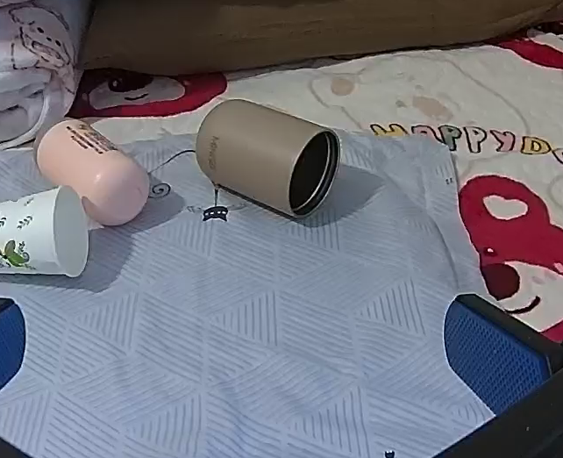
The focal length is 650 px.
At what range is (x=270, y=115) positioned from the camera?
0.523m

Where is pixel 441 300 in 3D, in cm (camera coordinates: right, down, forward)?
(11.5, 5.3, 46.1)

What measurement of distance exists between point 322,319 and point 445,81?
39.9cm

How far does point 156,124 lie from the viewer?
26.80 inches

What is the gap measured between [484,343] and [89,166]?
0.436 m

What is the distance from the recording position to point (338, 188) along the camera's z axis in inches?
22.12

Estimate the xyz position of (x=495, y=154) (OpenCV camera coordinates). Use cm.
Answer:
(21.6, -7.1, 63.2)

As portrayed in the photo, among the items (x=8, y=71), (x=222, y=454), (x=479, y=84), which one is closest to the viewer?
(x=222, y=454)

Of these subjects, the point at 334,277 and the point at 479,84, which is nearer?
the point at 334,277

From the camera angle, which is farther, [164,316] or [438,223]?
[438,223]

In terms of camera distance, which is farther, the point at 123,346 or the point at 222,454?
the point at 123,346

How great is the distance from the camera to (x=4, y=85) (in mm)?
594

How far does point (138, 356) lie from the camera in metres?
0.428

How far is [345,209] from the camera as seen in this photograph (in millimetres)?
541

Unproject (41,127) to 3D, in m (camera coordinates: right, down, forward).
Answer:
(-0.245, -0.101, 0.632)

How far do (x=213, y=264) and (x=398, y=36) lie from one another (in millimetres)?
417

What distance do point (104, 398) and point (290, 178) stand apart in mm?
211

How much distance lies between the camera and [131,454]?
37.0cm

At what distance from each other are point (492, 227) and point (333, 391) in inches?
9.30

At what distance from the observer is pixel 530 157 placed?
626mm

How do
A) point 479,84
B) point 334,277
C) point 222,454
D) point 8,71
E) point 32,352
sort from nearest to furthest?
point 222,454 → point 32,352 → point 334,277 → point 8,71 → point 479,84

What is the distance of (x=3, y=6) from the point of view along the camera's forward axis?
60.5 cm

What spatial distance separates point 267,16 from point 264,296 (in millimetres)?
382
